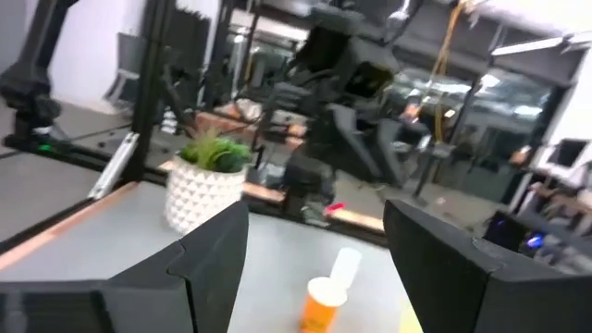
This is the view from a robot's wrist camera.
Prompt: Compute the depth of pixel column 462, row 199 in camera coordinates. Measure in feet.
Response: 16.5

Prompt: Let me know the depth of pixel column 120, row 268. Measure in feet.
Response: 1.3

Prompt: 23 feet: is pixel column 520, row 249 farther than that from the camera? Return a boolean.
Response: false

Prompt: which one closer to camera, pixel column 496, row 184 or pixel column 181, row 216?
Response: pixel column 181, row 216

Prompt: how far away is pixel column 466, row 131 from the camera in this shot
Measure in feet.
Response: 15.5

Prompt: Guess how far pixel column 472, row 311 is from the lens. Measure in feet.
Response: 0.2

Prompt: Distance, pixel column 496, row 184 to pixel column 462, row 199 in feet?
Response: 1.9

